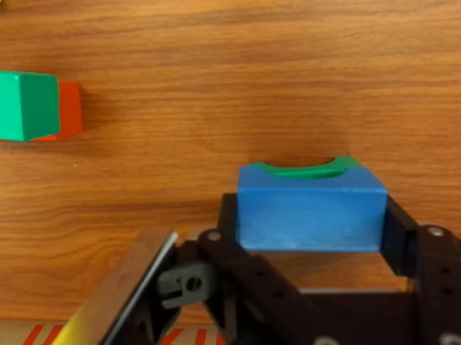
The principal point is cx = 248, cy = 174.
Prompt: In centimetres, what is the displacement from the camera's optical center to the green arch? Use the axes x right, y up, z backward.
Response: 5.2, 0.6, -18.9

